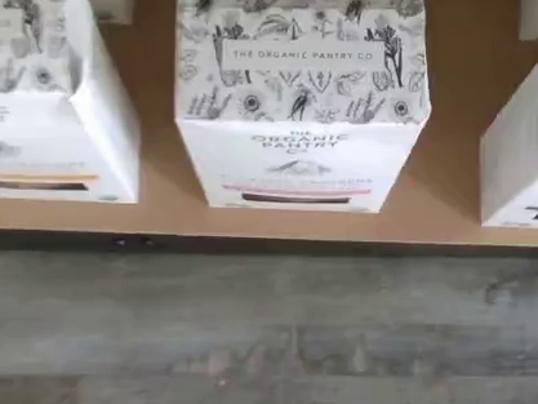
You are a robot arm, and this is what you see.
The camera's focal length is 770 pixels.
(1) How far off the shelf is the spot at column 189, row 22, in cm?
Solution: 18.4 cm
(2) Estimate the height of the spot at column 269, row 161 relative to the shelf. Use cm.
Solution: 12.6 cm
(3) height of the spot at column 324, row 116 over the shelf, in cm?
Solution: 18.2 cm
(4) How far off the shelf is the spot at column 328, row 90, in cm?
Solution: 18.4 cm
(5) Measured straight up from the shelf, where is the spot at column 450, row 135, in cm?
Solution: 0.0 cm
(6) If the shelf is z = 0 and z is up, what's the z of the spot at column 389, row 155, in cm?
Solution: 13.4 cm
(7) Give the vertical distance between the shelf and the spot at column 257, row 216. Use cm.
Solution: 0.0 cm
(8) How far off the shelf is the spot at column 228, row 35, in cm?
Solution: 18.4 cm
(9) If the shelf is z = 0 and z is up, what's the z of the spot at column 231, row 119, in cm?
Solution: 18.0 cm
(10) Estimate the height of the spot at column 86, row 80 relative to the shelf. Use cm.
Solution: 17.3 cm
